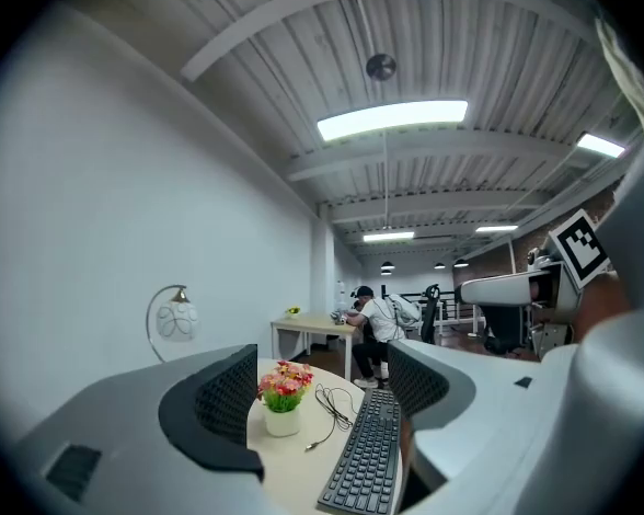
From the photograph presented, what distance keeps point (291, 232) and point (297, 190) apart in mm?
696

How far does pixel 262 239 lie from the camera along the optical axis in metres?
1.861

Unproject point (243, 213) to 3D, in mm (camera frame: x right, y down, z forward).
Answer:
(-806, -461, 1592)

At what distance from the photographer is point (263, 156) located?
1710 mm

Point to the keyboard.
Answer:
[369, 454]

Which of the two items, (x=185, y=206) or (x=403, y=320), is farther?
(x=403, y=320)

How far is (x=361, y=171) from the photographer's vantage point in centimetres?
251.4

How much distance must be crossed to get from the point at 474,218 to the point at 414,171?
3254 millimetres

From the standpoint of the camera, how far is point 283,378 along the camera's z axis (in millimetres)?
356

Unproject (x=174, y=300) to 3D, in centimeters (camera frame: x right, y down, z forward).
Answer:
(-42.5, 12.2, 37.6)

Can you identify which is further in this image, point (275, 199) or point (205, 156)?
point (275, 199)

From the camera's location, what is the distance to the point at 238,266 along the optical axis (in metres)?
1.505

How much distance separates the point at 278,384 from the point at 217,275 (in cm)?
123.8

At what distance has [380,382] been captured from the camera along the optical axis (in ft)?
5.230

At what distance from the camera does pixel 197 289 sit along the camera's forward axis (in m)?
1.093

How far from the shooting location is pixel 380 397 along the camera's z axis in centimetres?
44.0

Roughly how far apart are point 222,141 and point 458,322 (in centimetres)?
639.8

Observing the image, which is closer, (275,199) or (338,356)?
(275,199)
